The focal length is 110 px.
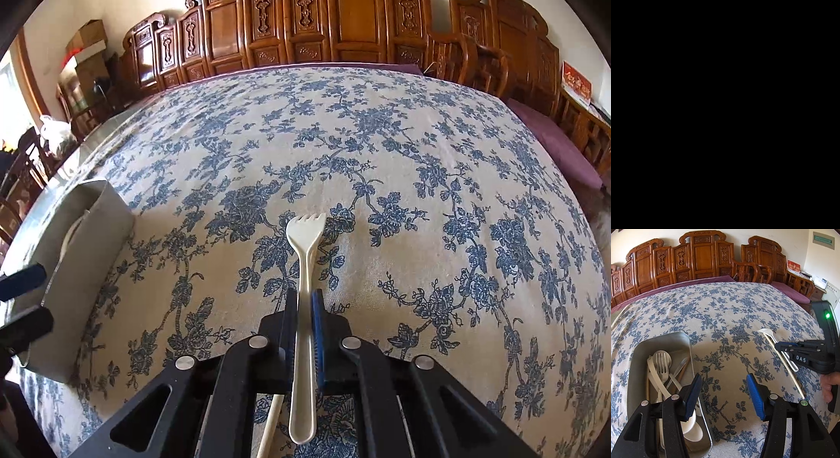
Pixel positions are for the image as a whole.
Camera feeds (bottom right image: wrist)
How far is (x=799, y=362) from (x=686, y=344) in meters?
0.208

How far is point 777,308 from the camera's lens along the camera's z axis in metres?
0.395

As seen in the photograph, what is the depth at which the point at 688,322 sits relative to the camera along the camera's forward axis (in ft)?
0.975

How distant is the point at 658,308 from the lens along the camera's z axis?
364mm

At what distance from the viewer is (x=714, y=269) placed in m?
0.998

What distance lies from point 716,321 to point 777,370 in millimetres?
204

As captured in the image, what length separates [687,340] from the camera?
0.654ft

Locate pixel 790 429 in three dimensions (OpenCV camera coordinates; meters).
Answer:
(0.117, 0.150, 0.120)

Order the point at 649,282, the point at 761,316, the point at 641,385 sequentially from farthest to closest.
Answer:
the point at 649,282 > the point at 761,316 > the point at 641,385

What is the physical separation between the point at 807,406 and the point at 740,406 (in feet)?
0.406

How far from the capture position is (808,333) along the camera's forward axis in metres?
0.302

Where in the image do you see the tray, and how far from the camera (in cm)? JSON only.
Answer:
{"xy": [661, 341], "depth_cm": 19.2}

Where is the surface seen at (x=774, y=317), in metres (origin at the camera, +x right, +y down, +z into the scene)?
(0.168, -0.092, 0.342)

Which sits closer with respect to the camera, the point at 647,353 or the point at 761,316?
the point at 647,353

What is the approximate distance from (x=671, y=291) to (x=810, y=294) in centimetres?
140.5

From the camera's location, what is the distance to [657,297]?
453 mm

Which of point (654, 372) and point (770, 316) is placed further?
point (770, 316)

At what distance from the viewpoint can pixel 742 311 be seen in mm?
346
